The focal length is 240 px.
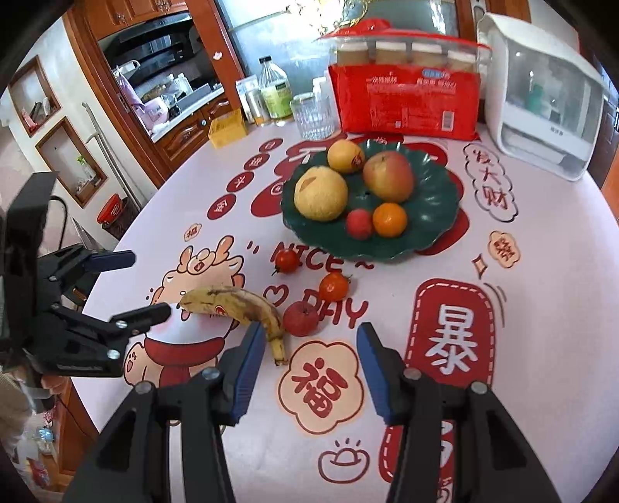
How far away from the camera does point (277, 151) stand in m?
0.449

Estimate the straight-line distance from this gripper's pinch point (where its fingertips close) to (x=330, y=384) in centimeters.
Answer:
9.8

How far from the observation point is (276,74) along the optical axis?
431 mm

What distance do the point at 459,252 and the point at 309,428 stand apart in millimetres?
243

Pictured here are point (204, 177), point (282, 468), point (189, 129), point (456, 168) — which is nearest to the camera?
point (282, 468)

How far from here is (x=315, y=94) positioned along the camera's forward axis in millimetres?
462

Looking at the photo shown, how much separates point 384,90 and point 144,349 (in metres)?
0.562

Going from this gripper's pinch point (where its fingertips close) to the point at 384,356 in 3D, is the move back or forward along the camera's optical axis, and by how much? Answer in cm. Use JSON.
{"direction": "back", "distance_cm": 4.1}

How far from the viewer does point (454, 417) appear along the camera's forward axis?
0.198ft

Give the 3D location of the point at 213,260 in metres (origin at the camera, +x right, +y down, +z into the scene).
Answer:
(-0.138, -0.008, 0.315)

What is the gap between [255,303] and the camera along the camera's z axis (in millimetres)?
224

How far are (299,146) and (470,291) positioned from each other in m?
0.405

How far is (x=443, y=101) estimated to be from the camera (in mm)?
294

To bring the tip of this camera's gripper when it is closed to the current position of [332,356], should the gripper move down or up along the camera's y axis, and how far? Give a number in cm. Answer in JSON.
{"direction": "down", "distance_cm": 4.8}

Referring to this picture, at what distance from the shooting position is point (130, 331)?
12.4cm

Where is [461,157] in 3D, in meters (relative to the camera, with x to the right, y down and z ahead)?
(0.266, -0.192, 0.323)

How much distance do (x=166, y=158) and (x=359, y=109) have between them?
1254 millimetres

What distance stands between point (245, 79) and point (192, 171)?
0.324 m

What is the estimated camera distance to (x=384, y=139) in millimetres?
391

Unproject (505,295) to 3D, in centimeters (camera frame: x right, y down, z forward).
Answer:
(21.2, 3.2, 19.1)

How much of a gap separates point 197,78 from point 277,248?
196.0 cm

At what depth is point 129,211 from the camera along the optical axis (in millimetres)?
1076

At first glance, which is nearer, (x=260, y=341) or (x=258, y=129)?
(x=260, y=341)

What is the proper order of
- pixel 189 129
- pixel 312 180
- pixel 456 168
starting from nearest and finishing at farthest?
1. pixel 312 180
2. pixel 456 168
3. pixel 189 129

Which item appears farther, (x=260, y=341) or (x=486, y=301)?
(x=486, y=301)

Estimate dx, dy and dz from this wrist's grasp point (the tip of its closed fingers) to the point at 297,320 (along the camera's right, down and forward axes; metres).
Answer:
(-0.013, 0.012, 0.080)

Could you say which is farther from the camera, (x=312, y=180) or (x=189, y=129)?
(x=189, y=129)
